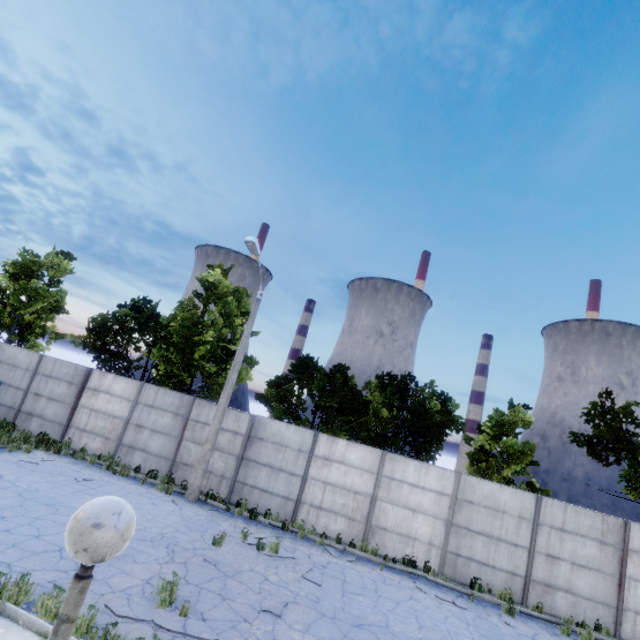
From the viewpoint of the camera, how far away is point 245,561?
10017 mm

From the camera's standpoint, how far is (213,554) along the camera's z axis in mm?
9904

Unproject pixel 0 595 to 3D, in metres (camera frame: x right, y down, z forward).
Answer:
(-5.23, 4.56, 6.12)

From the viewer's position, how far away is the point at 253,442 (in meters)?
15.8

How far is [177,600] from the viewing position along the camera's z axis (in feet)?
24.2

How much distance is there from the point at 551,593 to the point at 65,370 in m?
22.6

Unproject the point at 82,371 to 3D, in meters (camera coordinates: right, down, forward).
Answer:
(-11.43, 2.61, 18.29)

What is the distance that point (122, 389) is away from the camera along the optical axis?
17.7m

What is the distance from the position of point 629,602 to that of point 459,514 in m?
5.91

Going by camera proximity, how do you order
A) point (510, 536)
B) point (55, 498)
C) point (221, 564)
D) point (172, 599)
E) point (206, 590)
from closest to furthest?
point (172, 599), point (206, 590), point (221, 564), point (55, 498), point (510, 536)

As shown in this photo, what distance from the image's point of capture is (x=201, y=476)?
1443 centimetres

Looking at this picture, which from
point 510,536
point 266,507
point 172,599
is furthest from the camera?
point 266,507

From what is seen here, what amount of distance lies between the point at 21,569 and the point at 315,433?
32.5 ft

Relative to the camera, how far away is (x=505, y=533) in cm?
1284

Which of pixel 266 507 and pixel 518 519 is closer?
pixel 518 519

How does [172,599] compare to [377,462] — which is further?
[377,462]

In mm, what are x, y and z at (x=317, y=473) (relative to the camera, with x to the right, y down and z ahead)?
(-70, 6353, 14863)

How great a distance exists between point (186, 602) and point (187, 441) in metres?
9.78

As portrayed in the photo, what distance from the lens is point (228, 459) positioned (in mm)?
15628

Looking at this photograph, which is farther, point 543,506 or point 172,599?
point 543,506

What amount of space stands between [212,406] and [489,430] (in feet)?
46.4

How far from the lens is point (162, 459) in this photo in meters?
16.3

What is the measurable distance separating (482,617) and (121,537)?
12.8 m
